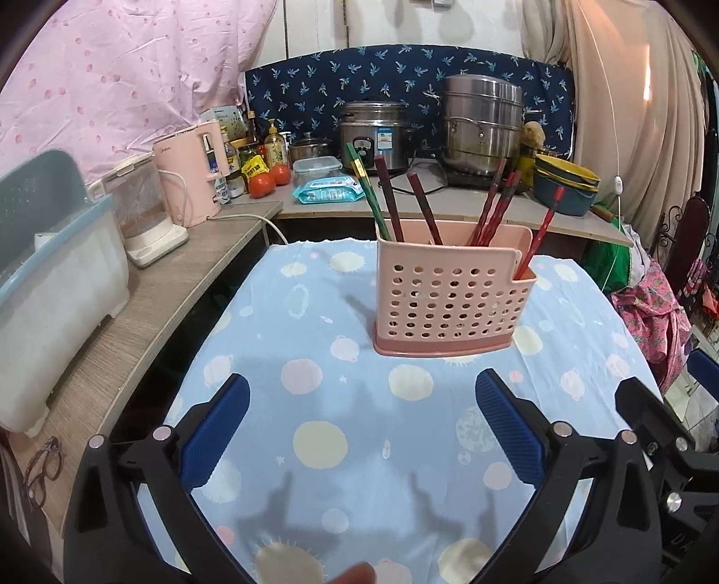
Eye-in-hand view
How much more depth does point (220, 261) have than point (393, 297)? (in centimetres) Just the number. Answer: 15.3
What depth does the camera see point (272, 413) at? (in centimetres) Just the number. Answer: 25.9
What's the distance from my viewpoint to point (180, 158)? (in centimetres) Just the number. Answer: 48.4
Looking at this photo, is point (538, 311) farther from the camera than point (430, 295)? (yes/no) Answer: yes
